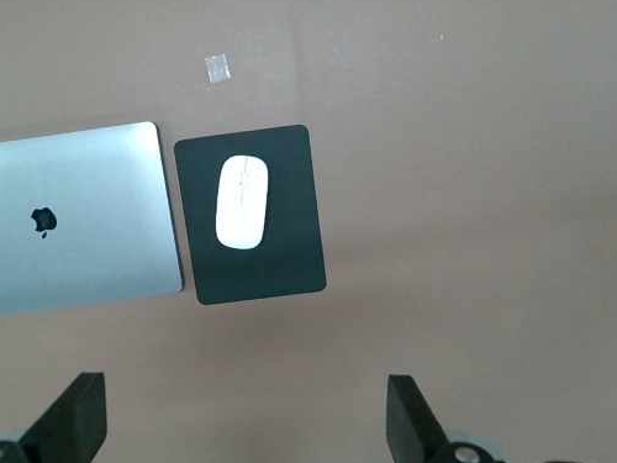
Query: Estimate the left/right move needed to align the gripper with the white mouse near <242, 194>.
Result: About 3.2 centimetres left.
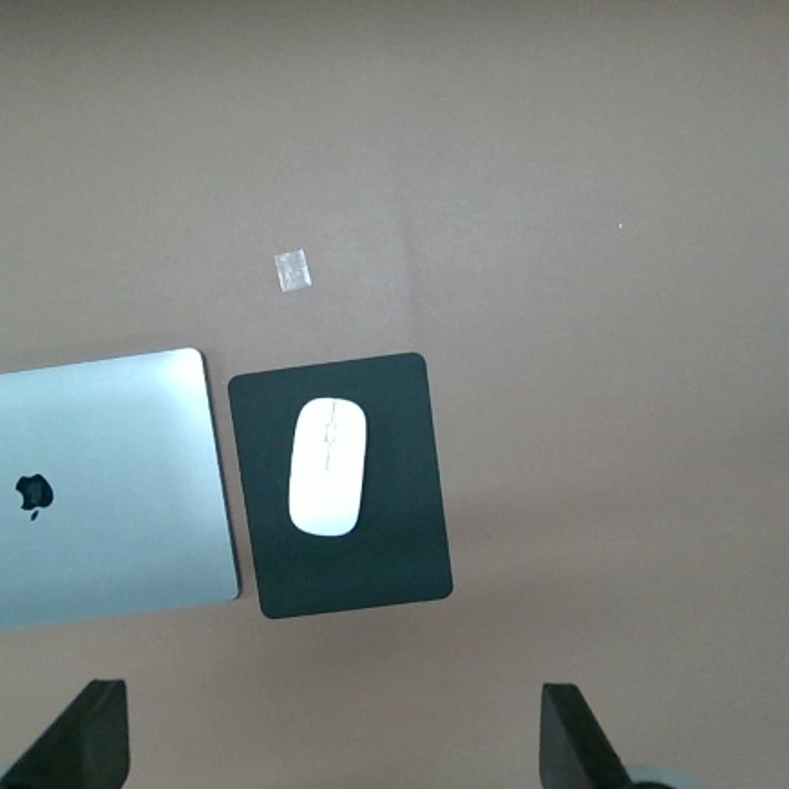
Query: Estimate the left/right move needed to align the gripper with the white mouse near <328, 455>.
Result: About 3.2 centimetres left.
